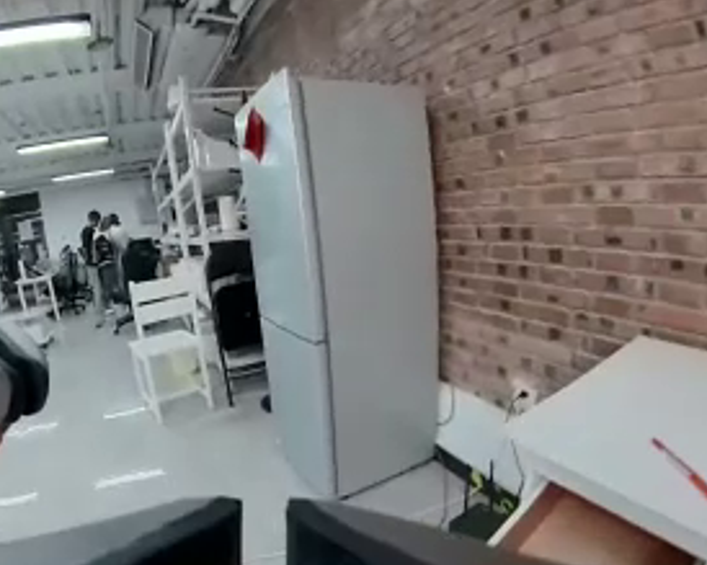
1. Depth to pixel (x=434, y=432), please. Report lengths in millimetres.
1649 mm
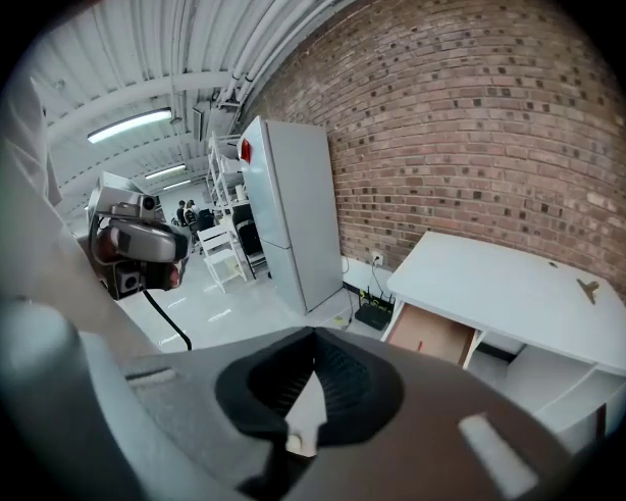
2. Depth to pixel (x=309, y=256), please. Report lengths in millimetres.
1216 mm
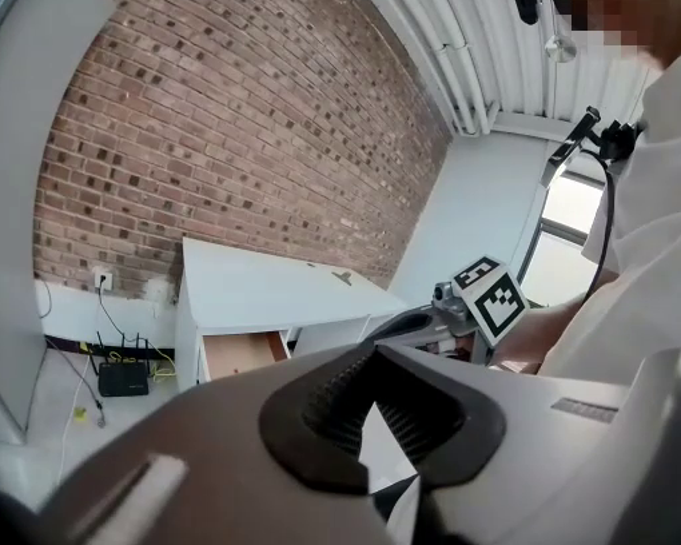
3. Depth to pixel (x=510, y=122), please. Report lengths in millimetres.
1295 mm
